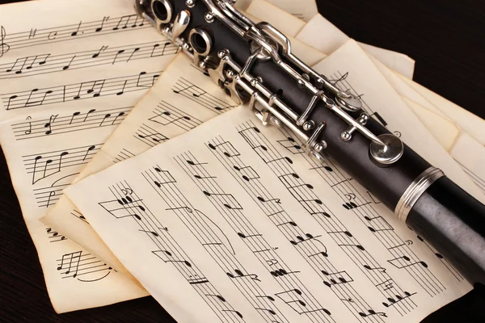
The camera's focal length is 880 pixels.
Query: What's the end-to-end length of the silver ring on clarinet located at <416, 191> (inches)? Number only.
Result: 1.4
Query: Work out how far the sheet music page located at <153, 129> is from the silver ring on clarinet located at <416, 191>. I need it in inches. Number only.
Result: 7.0
